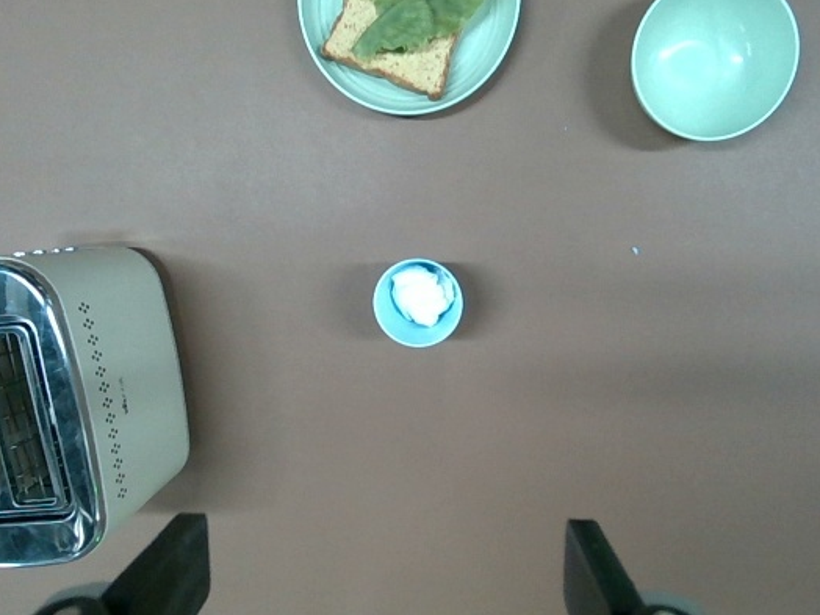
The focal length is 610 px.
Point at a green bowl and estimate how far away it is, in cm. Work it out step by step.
Location: (714, 57)
Edge pixels: (632, 54), (798, 54)
Size in pixels = 798 - 632 = 166 px
Actual size: about 13.2 cm
Depth = focal length * actual size / size in pixels = 610 * 13.2 / 166 = 48.5 cm
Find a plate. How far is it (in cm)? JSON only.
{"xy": [468, 77], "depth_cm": 55.2}
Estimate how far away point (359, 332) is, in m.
0.61
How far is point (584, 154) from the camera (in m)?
0.56
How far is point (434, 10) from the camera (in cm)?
52.6
